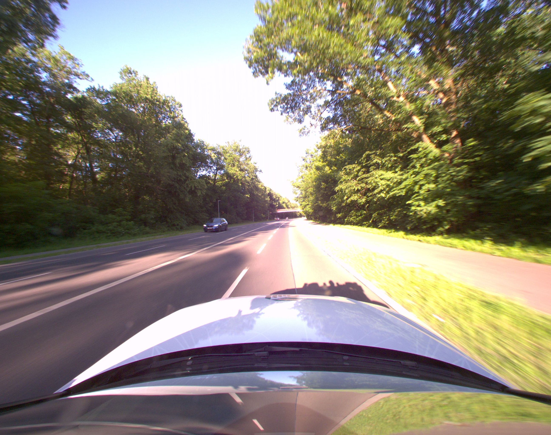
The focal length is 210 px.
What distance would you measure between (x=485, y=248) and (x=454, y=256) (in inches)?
68.4

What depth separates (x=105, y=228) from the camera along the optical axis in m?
18.2

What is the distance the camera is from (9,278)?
18.6 ft

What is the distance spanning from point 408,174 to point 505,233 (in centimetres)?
514

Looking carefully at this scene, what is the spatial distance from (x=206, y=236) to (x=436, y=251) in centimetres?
1573

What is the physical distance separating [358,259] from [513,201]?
21.2 ft

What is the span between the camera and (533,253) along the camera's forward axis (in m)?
6.14

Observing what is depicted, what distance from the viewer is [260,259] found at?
24.9 ft

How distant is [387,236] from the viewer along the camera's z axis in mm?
13776

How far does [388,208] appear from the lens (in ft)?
55.2

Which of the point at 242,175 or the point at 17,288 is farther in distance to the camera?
the point at 242,175

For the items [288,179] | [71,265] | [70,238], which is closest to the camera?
[71,265]

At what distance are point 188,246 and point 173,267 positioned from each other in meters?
5.42

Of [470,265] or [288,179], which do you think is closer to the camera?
[470,265]

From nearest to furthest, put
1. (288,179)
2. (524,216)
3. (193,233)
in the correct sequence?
(524,216), (193,233), (288,179)

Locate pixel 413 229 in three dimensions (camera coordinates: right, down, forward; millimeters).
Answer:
(8231, 823, 12622)

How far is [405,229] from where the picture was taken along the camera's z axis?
1421 cm

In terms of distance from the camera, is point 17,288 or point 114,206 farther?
point 114,206

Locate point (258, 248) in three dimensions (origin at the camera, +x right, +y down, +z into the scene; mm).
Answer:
(-1024, 1583, 10320)

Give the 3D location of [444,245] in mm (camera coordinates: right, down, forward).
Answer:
(7264, 1275, 9086)

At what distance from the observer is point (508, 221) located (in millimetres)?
7758

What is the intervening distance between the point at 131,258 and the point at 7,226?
9775mm

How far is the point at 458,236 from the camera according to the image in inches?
364
